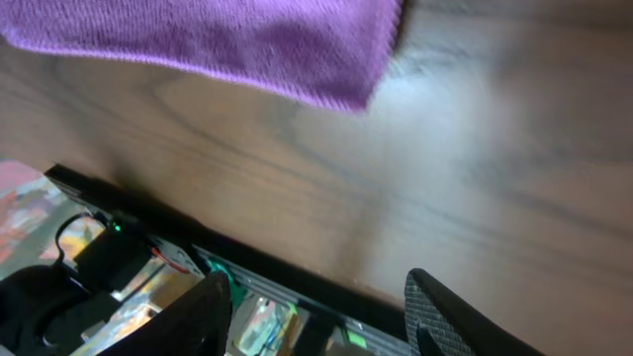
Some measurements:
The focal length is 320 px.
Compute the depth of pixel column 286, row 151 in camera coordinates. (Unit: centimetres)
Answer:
Approximately 16.8cm.
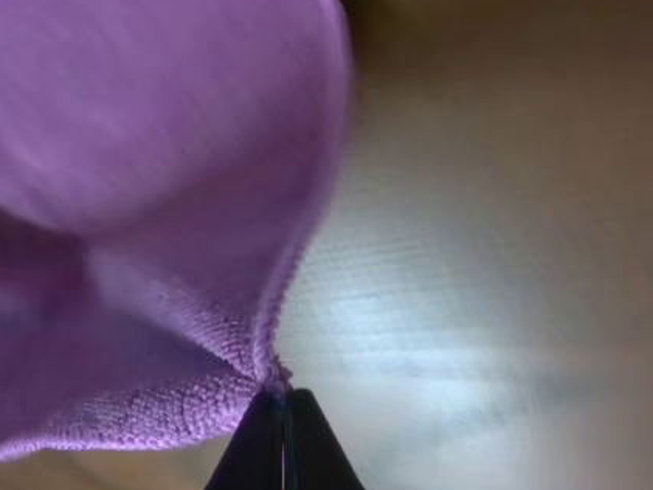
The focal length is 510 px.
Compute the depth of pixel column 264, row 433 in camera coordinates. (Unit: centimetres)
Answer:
Approximately 7.4cm.
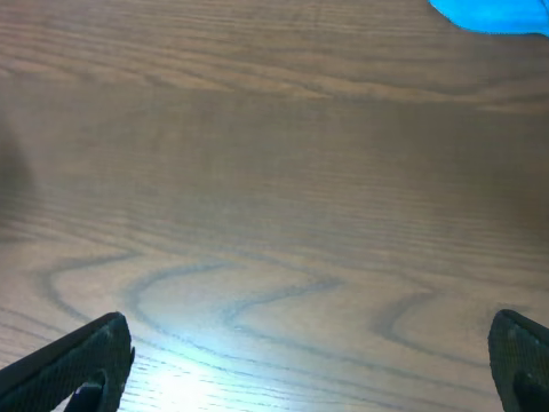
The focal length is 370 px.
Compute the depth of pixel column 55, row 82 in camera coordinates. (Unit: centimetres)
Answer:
Approximately 43.8cm.
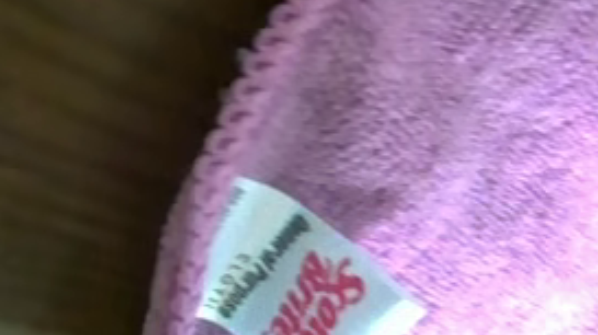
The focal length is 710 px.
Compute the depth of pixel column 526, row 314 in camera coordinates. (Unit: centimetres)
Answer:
Approximately 12.4cm.
